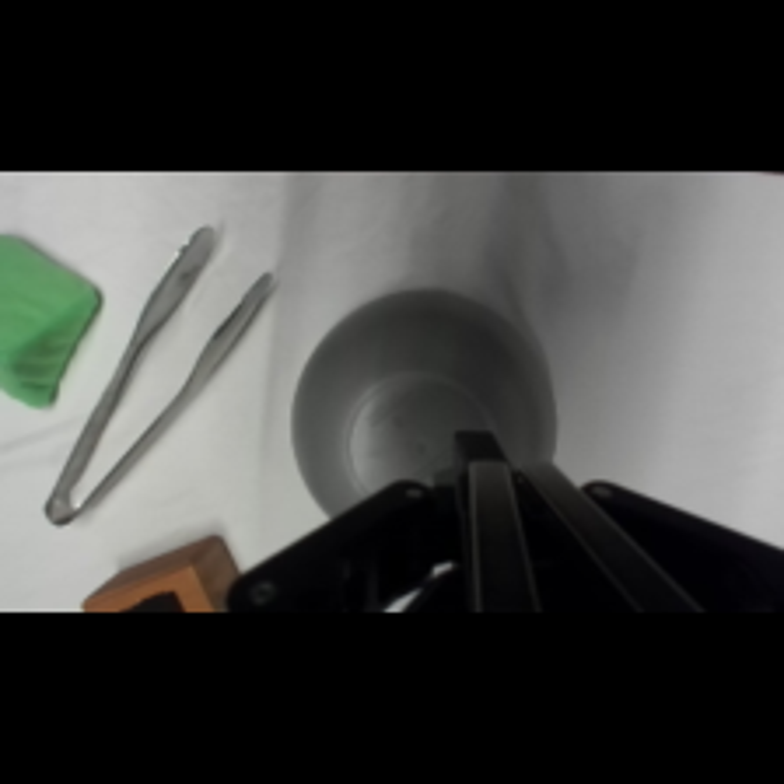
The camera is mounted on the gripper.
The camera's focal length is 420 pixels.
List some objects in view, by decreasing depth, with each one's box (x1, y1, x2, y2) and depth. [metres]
- metal tongs: [46, 228, 273, 525], 0.304 m
- orange wooden block: [84, 536, 238, 612], 0.274 m
- green cloth: [0, 234, 102, 410], 0.262 m
- gray bowl: [294, 290, 556, 514], 0.228 m

